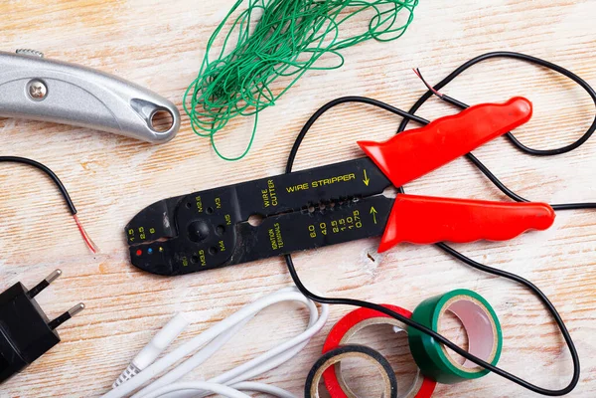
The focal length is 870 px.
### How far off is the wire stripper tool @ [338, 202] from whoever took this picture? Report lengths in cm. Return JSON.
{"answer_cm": 44.6}

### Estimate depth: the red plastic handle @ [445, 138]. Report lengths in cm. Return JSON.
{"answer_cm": 43.7}

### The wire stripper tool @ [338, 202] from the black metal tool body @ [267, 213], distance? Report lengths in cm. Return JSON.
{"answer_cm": 3.7}

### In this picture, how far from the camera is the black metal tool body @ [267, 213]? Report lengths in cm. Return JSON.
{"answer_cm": 44.5}

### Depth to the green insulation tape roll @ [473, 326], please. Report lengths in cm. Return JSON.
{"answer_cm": 44.1}

